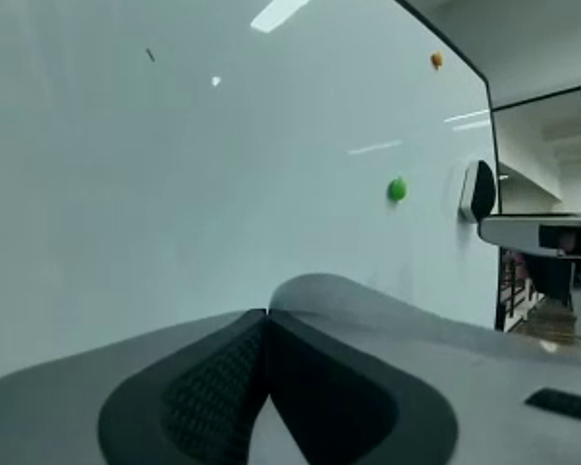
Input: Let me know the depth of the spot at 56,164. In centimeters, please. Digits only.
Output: 15.2
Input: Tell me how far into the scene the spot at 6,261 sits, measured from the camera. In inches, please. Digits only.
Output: 5.5
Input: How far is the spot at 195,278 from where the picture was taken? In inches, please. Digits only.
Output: 8.6
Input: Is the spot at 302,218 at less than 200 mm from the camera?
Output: No.
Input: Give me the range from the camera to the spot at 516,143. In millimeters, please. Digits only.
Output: 2301
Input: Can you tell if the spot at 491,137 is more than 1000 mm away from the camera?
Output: No.
